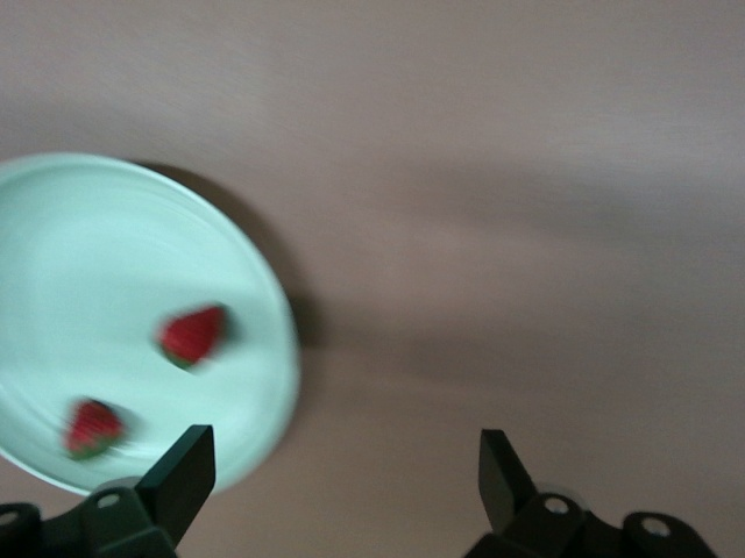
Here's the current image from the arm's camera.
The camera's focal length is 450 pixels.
Operator: I'm teleoperating. How do I nudge the gripper in its own frame to get to the pale mint-green plate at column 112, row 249? A rough figure will do.
Robot: Left 13 cm; up 7 cm; forward 9 cm.
Operator: Sideways distance, fingertips to the small red strawberry at column 97, row 427? A rough figure will do.
Robot: Left 16 cm.
Operator: How far does the small red strawberry at column 97, row 427 lie from the point of view of this shot? A rough figure will do.
Robot: Approximately 26 cm.
